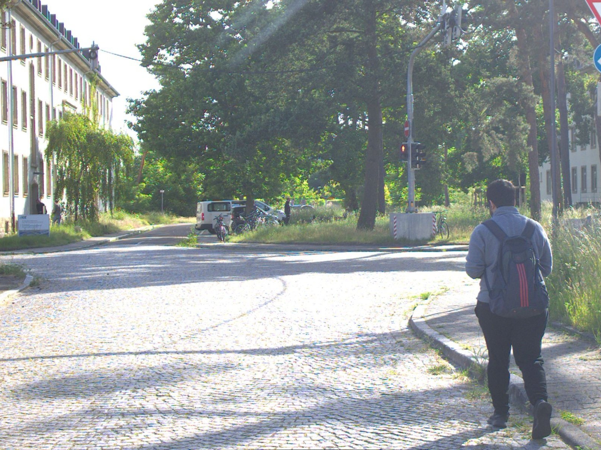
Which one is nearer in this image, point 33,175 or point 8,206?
point 8,206

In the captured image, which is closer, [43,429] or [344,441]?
[344,441]

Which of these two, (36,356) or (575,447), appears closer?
(575,447)

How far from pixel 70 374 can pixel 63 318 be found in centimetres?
640

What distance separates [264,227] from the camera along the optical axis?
186ft

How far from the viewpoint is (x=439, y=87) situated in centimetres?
4668

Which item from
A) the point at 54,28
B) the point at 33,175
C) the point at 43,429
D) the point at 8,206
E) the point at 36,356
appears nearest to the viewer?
the point at 43,429

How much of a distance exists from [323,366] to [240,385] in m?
1.55

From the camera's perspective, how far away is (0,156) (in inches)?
2298

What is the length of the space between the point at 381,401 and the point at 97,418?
7.39 ft

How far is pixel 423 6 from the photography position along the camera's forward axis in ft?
147

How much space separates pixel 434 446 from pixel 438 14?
40.3m

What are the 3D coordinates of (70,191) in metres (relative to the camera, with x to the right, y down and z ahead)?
(-13.26, -1.91, 74.46)

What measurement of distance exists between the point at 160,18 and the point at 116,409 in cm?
5806

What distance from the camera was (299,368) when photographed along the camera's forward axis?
12.2 m

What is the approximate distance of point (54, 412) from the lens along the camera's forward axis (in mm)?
9703

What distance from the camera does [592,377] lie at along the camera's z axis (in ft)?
34.8

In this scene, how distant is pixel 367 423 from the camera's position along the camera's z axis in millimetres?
9096

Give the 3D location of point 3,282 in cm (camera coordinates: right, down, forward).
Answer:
(-589, 114, 2558)

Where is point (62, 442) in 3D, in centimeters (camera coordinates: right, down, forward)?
(-156, 142, 846)

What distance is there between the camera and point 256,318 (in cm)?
1738

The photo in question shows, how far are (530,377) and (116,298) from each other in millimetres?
14107

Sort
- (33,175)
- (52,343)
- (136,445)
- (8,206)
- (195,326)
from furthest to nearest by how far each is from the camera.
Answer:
(33,175) > (8,206) > (195,326) > (52,343) > (136,445)
